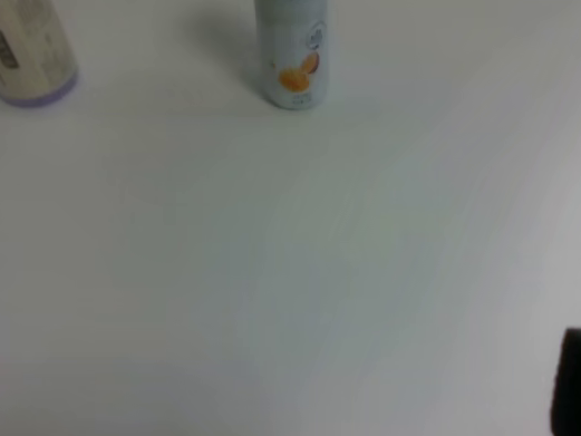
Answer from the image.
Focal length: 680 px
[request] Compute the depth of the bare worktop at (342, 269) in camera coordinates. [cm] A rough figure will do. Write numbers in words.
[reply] Forty-two centimetres
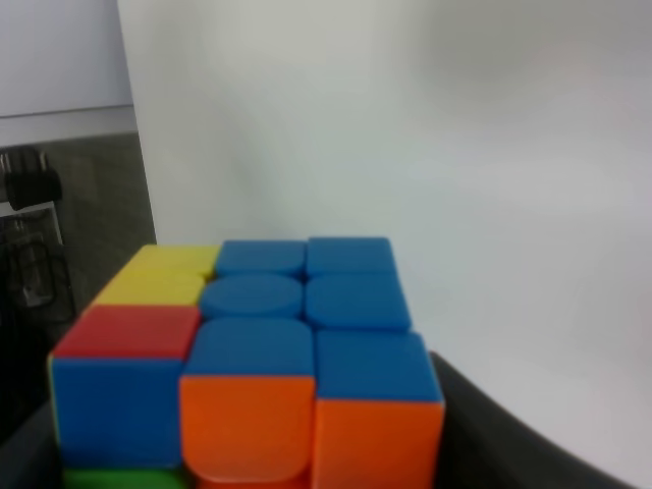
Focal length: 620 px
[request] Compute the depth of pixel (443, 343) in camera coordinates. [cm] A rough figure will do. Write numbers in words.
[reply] Forty-one centimetres
